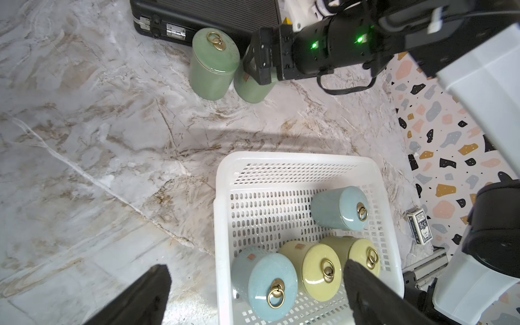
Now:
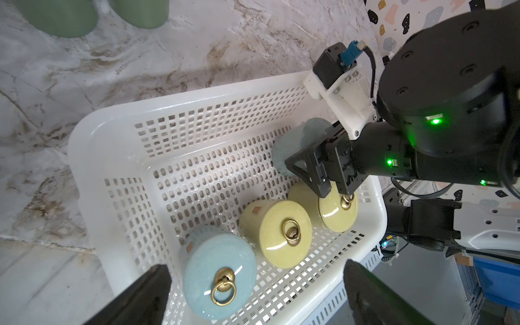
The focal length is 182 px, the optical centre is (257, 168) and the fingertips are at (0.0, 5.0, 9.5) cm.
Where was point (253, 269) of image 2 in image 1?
[296, 290]
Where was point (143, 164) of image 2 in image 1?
[229, 187]
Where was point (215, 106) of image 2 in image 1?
[292, 164]
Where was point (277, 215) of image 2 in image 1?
[318, 253]
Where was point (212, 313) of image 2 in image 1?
[266, 313]
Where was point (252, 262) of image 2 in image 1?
[295, 284]
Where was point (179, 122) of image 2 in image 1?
[267, 167]
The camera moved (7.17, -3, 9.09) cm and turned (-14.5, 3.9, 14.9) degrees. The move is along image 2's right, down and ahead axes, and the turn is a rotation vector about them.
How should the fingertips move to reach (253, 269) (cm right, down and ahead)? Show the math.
In image 1: (296, 290)
Lens distortion: small
Corrected for the turn = (296, 290) rotated by (14.5, -3.9, -14.9) degrees = (300, 221)
Shift in y = 221 - 269 = -48 px
Pixels from centre = 221 - 168 = 53 px
Depth = (focal length * move down - pixels from centre * move ahead) / shift = (182 * (-3) - 53 * 9.09) / (-48) = (-546 - 481.77) / (-48) = -1027.77 / (-48) = 21.4 cm
Right of the camera ~ -0.4 cm
Down from the camera ~ 11.0 cm
From the fingertips = (right, down, depth) - fingertips = (-0.4, 11.0, 21.4) - (0.0, 5.0, 9.5) = (-0.4, 6.0, 11.9) cm
Between the fingers? no
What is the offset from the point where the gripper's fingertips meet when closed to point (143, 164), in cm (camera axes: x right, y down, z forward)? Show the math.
In image 1: (229, 187)
Lens distortion: small
Corrected for the turn = (229, 187) rotated by (14.5, -3.9, -14.9) degrees = (216, 149)
Shift in x = 216 - 143 = 73 px
Pixels from centre = 216 - 257 = -41 px
Depth = (focal length * move right - pixels from centre * move ahead) / shift = (182 * 7.17 - (-41) * 9.09) / 73 = (1304.94 - (-372.69)) / 73 = 1677.63 / 73 = 23.0 cm
Right of the camera = (x - centre x) * depth / focal length = (143 - 257) * 23.0 / 182 = -14.4 cm
Down from the camera = (y - centre y) * depth / focal length = (164 - 168) * 23.0 / 182 = -0.5 cm
From the fingertips = (right, down, depth) - fingertips = (-14.4, -0.5, 23.0) - (0.0, 5.0, 9.5) = (-14.4, -5.5, 13.5) cm
Between the fingers? no
